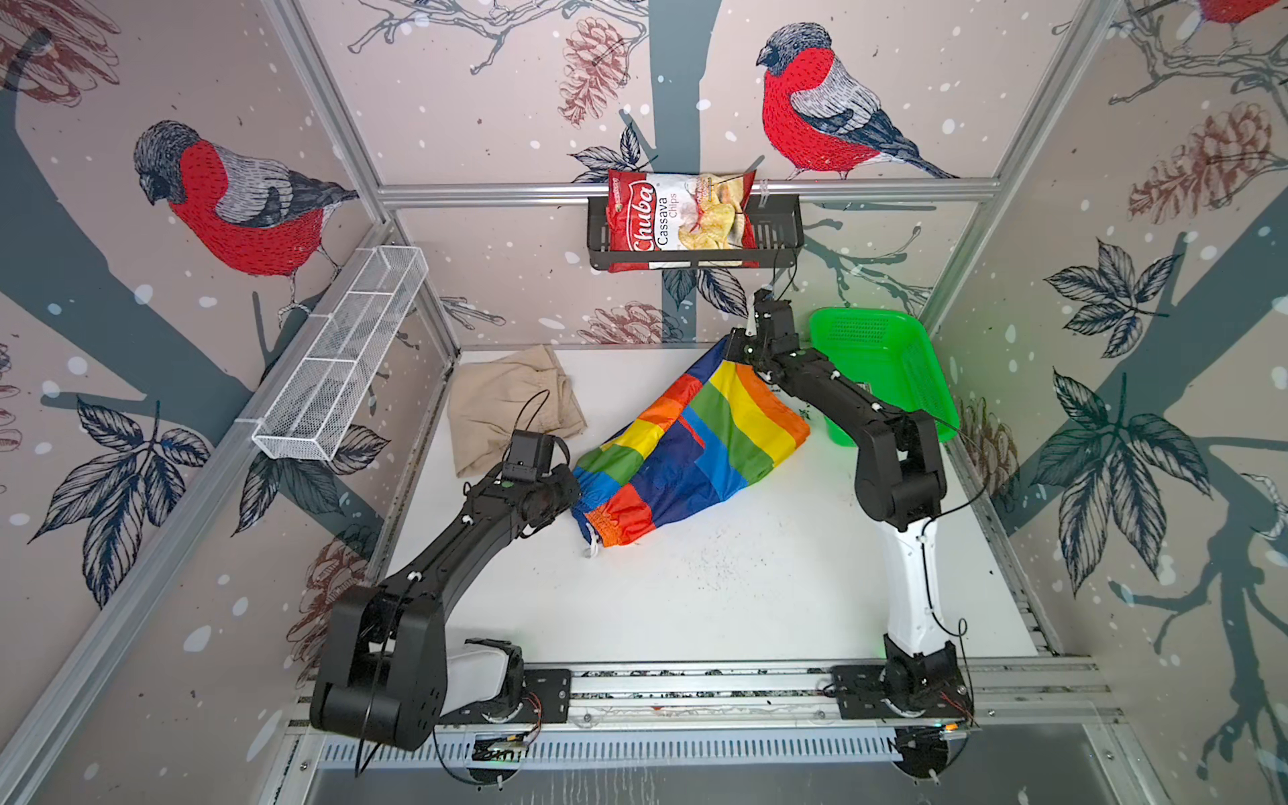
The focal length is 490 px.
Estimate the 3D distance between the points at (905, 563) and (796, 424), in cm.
41.9
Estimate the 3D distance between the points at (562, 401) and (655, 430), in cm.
28.6
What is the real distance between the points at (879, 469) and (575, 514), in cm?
52.7
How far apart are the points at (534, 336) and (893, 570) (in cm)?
97.5
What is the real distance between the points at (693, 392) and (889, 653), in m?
0.541
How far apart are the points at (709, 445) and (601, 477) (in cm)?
22.7
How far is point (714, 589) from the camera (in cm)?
85.1
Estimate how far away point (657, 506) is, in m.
0.915
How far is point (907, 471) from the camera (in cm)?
61.3
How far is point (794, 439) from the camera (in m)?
1.000
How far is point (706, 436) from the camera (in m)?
0.993
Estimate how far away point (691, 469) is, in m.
0.966
